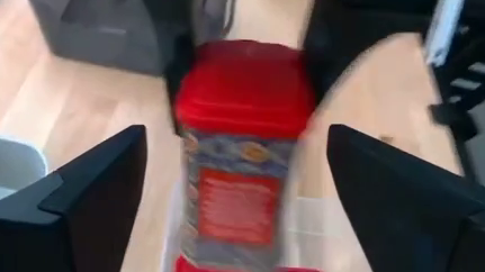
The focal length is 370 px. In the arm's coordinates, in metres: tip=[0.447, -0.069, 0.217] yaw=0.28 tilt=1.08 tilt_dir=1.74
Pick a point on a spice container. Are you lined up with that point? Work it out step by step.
Spice container: at (241, 146)
Where the gripper would land if lowered vertically: (214, 185)
Gap right in the picture ≈ 0.006 m
Gap up in the picture ≈ 0.007 m
Picture right, in the arm's axes = (cos(yaw), sin(yaw)) = (cos(0.28), sin(0.28)) = (0.961, 0.276)
Picture up, in the arm's axes = (-sin(yaw), cos(yaw)) = (-0.276, 0.961)
Move = gap right × picture right + gap up × picture up = 0.006 × (0.961, 0.276) + 0.007 × (-0.276, 0.961) = (0.004, 0.008) m
Goal = tip + move = (0.447, -0.069) + (0.004, 0.008) = (0.451, -0.061) m
Length of the move = √(0.004² + 0.008²) = 0.009 m
Lined up (within 0.02 m)? 0.009 < 0.02, so yes
